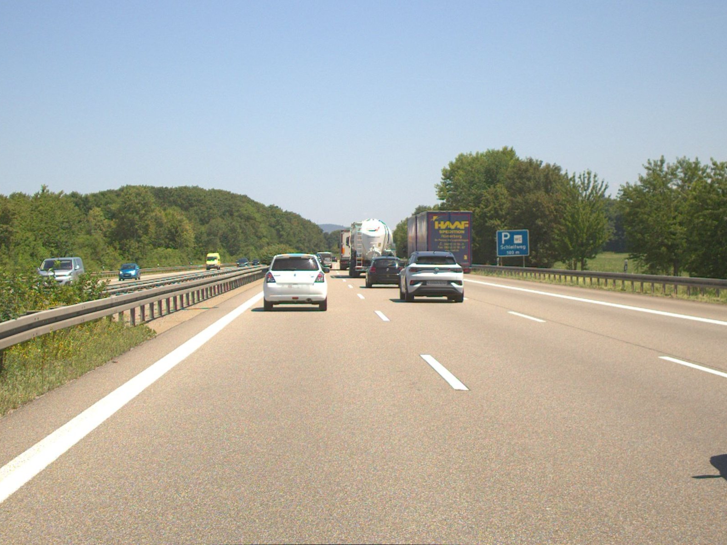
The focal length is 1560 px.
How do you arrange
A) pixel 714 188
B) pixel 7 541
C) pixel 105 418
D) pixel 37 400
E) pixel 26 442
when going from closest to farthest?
pixel 7 541
pixel 26 442
pixel 105 418
pixel 37 400
pixel 714 188

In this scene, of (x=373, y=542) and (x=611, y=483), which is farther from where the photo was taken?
(x=611, y=483)

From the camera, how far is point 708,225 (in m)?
70.7

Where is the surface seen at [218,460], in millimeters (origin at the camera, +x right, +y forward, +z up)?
(-1070, 11491, -1383)

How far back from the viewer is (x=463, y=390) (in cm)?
1726

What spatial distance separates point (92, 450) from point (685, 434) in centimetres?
501

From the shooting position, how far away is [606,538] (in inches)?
332

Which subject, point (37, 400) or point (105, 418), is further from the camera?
point (37, 400)

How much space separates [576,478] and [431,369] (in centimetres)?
959

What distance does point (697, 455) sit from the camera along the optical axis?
1178 cm

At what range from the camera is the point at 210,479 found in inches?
413

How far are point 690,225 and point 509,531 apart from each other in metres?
73.4

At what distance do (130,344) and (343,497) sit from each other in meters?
14.2

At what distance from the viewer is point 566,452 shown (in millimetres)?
12106

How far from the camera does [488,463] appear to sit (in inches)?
447

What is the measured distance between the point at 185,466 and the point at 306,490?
143cm

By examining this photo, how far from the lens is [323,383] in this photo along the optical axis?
18.3m

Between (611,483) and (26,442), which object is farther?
(26,442)

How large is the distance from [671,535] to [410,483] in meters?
2.29

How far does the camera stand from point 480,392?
56.4ft

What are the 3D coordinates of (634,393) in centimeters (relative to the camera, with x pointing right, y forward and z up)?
(299, 1722, -133)

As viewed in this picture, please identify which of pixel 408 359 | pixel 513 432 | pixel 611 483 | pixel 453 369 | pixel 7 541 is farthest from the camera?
pixel 408 359

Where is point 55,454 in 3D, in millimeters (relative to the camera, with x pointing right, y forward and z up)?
(-2307, 11616, -1358)
